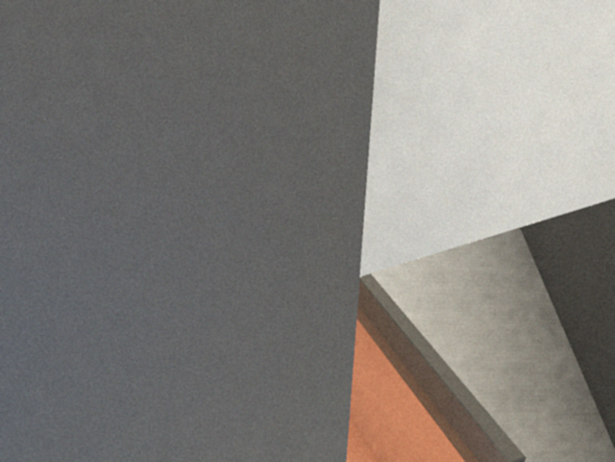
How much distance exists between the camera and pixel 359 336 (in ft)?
1.745

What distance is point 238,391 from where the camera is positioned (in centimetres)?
21.6

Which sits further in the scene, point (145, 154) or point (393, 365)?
point (393, 365)

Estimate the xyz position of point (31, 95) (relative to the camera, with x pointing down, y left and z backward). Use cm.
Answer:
(-2.7, 5.6, -13.7)

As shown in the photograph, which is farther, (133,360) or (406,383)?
(406,383)

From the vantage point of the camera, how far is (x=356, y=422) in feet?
1.922

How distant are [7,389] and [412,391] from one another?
1.113 ft

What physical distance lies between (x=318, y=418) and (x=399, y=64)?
12.6 cm

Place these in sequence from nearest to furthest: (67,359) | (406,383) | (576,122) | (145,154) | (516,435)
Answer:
1. (145,154)
2. (67,359)
3. (576,122)
4. (406,383)
5. (516,435)

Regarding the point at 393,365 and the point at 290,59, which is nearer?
the point at 290,59

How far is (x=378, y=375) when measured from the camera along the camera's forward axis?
0.518m

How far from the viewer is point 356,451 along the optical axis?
56.5cm

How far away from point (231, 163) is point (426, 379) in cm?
33.5

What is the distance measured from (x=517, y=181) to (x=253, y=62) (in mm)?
141

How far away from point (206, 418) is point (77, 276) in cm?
7.4

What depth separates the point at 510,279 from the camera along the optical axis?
2.536 ft

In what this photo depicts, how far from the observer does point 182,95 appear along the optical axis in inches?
5.96

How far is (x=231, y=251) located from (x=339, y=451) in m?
0.117

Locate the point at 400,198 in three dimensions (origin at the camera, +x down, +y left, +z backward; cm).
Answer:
(-1.1, -3.2, -23.6)

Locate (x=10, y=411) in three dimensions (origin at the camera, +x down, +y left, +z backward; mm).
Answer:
(48, 79, -180)

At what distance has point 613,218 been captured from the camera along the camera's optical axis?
23.47 inches

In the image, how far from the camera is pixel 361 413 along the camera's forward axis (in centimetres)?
57.0

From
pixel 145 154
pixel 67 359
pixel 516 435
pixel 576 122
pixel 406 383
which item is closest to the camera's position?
pixel 145 154
